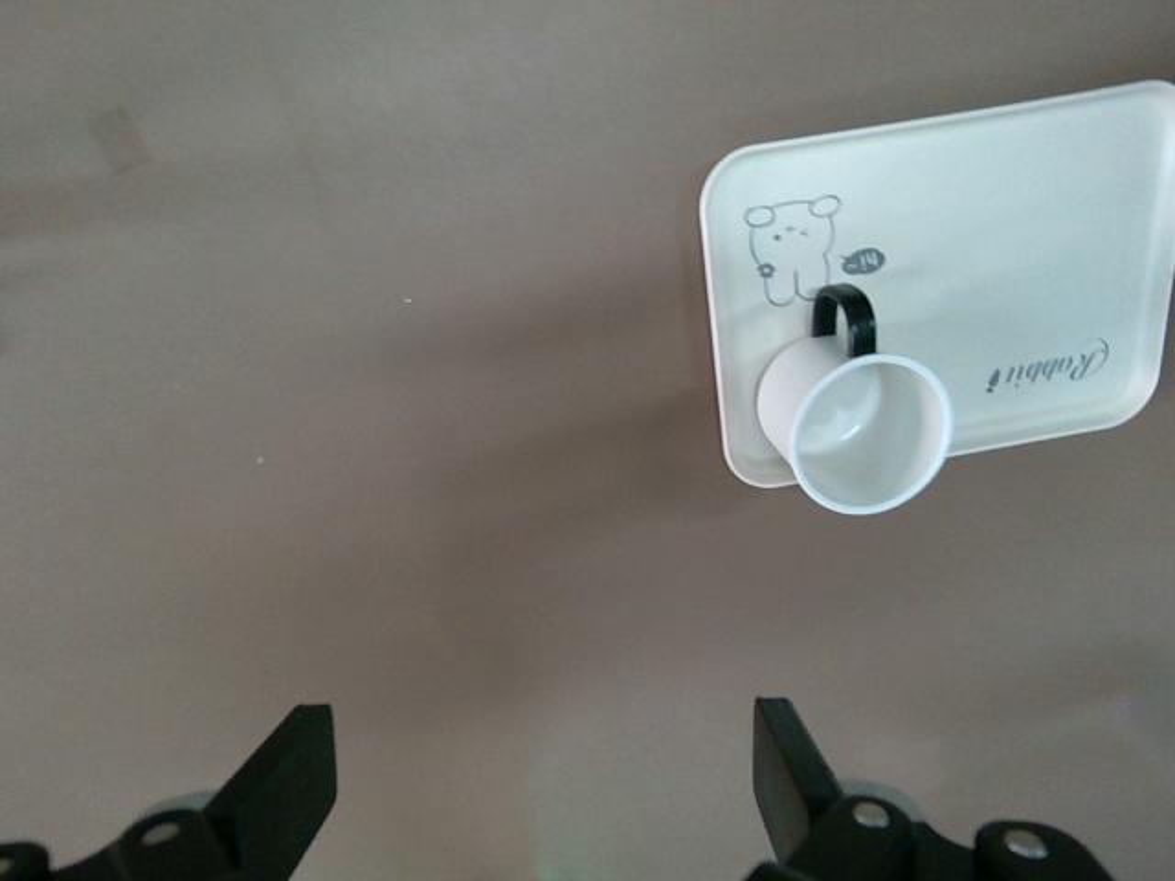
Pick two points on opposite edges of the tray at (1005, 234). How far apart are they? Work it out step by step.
Actual size ≈ 22.5 cm
Edges: (924, 120), (978, 449)
Size in pixels = √((978 - 924)² + (449 - 120)²) = 333 px
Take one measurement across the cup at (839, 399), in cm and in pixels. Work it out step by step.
Actual size ≈ 11.9 cm
Edges: (790, 343), (920, 490)
Size in pixels = √((920 - 790)² + (490 - 343)²) = 196 px
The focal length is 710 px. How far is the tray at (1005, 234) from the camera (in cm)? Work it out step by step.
Distance = focal length × actual size / size in pixels = 710 × 22.5 / 333 = 48.0 cm
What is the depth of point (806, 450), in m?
0.486
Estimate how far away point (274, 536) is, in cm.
48.2
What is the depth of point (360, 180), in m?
0.410
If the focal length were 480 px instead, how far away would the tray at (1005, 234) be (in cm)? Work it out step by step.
Distance = focal length × actual size / size in pixels = 480 × 22.5 / 333 = 32.4 cm
